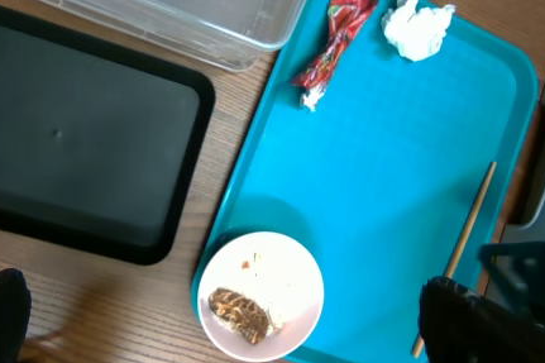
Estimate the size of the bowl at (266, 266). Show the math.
Actual size ≈ 12.4 cm
Edge pixels: (214, 343), (306, 251)
Apparent size = √((306 - 214)² + (343 - 251)²) = 130 px
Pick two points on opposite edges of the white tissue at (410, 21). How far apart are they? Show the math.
Actual size ≈ 6.6 cm
Edge pixels: (388, 10), (442, 38)
Apparent size = √((442 - 388)² + (38 - 10)²) = 61 px
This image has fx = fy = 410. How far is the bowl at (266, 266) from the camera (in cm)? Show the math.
Depth = focal length × actual size / apparent size = 410 × 12.4 / 130 = 39.1 cm
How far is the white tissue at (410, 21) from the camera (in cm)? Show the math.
Depth = focal length × actual size / apparent size = 410 × 6.6 / 61 = 44.4 cm
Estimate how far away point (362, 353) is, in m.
0.445
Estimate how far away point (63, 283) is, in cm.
39.2
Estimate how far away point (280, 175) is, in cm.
43.2
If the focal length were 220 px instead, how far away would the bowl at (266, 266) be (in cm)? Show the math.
Depth = focal length × actual size / apparent size = 220 × 12.4 / 130 = 21.0 cm
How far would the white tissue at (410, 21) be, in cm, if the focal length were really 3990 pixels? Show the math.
Depth = focal length × actual size / apparent size = 3990 × 6.6 / 61 = 431.7 cm
